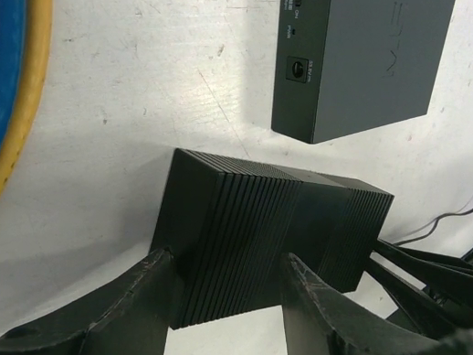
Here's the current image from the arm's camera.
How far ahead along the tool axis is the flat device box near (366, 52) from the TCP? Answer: 3 in.
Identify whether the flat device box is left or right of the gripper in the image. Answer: Right.
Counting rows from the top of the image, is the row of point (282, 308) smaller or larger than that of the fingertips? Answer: Larger.
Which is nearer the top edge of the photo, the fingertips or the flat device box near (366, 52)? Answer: The flat device box near (366, 52).
